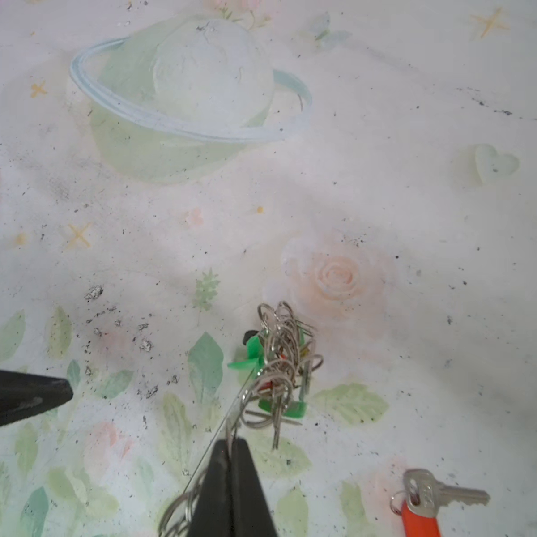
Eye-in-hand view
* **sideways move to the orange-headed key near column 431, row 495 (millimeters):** 141 right
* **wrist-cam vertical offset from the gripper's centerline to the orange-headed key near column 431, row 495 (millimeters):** 127 down
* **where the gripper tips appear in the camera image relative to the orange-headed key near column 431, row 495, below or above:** above
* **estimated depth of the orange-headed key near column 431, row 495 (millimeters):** 207
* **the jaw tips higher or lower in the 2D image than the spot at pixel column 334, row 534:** higher
